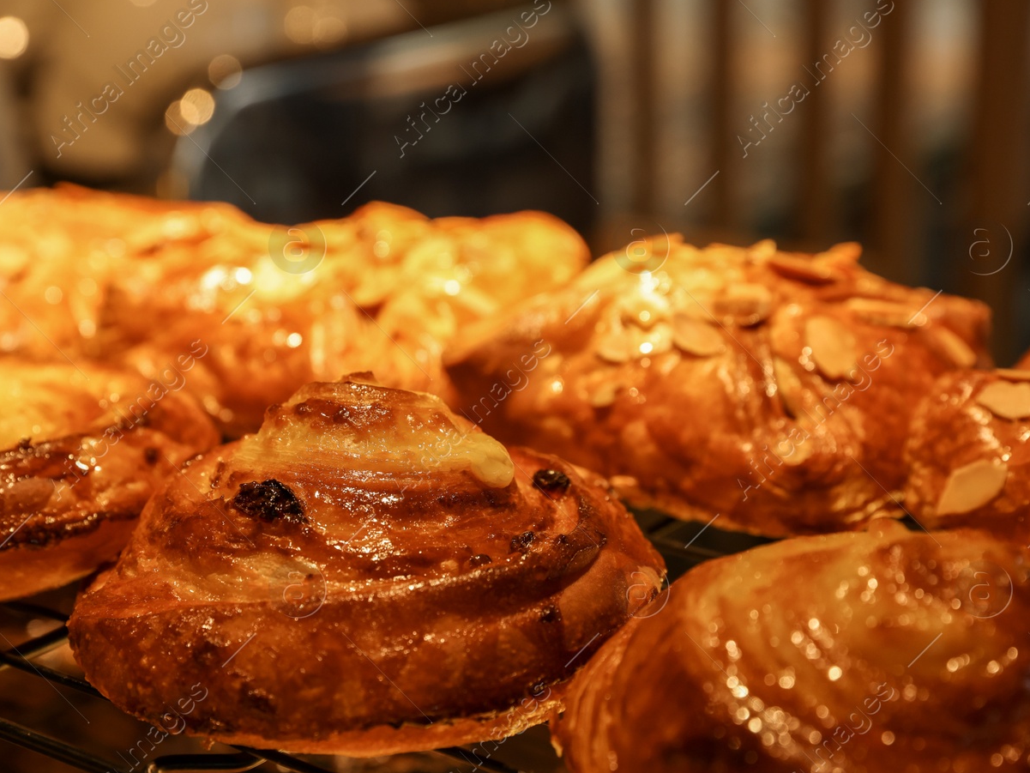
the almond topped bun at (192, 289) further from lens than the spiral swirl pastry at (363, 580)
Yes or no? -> yes
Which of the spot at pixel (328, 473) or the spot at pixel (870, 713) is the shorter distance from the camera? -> the spot at pixel (870, 713)
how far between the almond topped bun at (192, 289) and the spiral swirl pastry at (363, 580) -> 13.6 centimetres
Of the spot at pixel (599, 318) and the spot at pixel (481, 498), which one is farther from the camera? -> the spot at pixel (599, 318)
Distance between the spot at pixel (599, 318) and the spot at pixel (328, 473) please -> 8.5 centimetres
